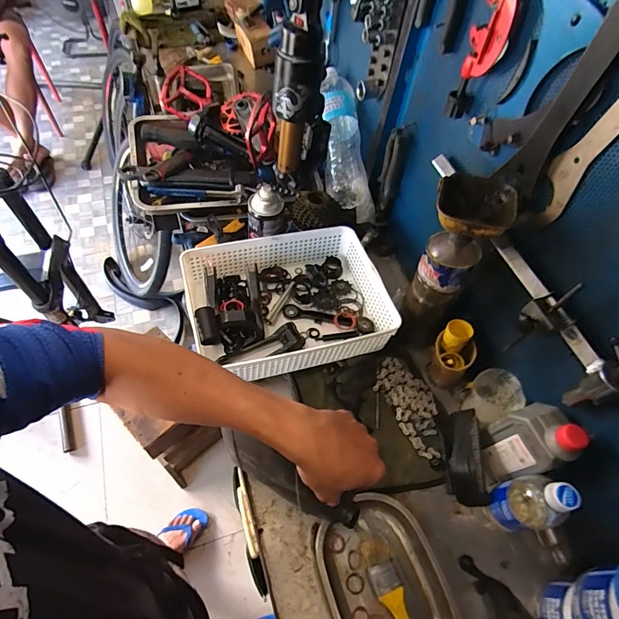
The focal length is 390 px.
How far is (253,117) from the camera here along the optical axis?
0.670m

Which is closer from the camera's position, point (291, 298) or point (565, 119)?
point (565, 119)

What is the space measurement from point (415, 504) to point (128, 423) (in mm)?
779

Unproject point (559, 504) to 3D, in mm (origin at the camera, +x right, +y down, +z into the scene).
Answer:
(285, 223, 446)

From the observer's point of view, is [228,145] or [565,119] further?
[228,145]

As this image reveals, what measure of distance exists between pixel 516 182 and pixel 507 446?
356mm

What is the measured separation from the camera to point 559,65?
0.432 m

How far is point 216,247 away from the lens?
0.681 meters

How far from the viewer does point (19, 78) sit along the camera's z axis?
6.422ft

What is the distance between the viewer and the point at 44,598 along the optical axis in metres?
0.235

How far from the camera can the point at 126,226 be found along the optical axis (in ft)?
5.591

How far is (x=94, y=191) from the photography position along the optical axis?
205.9 cm

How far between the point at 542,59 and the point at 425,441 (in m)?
0.515

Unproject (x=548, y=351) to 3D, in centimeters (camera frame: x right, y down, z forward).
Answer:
(32.6, 5.9, 54.5)

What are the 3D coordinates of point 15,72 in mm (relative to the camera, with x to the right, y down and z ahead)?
(-1498, -1205, 1952)

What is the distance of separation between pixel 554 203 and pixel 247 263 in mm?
480

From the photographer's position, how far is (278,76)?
457 mm

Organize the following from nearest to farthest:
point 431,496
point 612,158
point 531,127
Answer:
point 612,158
point 531,127
point 431,496

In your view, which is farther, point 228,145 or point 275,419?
point 228,145

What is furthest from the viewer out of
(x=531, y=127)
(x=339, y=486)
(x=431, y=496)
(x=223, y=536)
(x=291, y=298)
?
(x=223, y=536)

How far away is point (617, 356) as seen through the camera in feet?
1.423

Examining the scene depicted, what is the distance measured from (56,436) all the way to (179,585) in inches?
46.05

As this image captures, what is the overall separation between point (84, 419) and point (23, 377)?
132.8 cm
